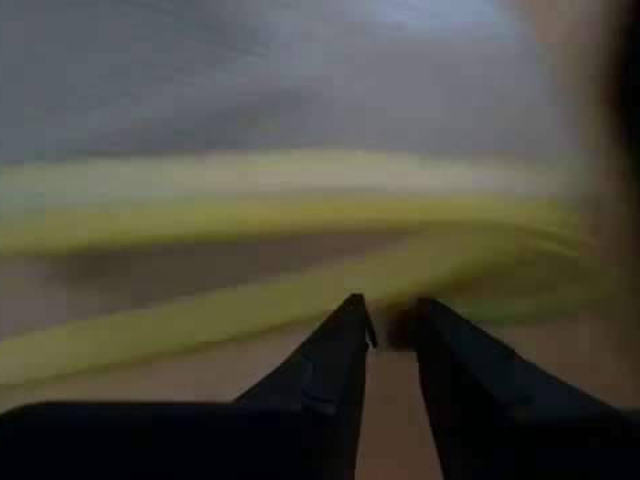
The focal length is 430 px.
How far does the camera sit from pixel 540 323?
0.393 feet

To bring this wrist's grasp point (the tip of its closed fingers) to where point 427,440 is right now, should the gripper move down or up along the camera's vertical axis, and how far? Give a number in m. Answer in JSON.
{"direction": "down", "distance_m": 0.036}

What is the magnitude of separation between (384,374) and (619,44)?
0.142 m

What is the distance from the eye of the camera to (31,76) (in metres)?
0.159

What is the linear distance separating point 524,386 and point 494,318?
0.064 meters

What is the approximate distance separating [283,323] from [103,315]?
53 mm

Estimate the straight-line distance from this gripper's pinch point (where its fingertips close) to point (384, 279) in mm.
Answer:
18

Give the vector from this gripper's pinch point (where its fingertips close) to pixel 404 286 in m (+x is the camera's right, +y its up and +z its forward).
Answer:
(0.008, 0.006, 0.016)

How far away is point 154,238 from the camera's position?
0.439 feet

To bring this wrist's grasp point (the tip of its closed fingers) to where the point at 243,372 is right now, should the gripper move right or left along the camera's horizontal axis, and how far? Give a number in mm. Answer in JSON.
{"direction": "left", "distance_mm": 38}

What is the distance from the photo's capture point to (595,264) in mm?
121

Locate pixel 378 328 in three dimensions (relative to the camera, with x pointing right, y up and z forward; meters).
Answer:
(0.017, -0.025, 0.122)

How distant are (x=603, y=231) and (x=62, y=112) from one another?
17.9cm

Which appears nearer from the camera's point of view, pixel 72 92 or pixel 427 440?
pixel 427 440

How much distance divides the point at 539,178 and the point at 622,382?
63mm

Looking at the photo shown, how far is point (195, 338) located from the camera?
0.413ft

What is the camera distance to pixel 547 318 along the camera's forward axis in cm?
12.0

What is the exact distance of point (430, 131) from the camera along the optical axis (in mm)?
138

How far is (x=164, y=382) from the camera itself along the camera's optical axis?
125 mm

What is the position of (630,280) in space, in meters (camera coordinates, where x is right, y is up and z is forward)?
(0.090, -0.012, 0.120)

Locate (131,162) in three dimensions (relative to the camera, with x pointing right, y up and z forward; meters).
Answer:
(-0.060, 0.025, 0.142)

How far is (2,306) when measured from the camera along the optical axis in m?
0.133

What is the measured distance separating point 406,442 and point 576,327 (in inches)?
2.27
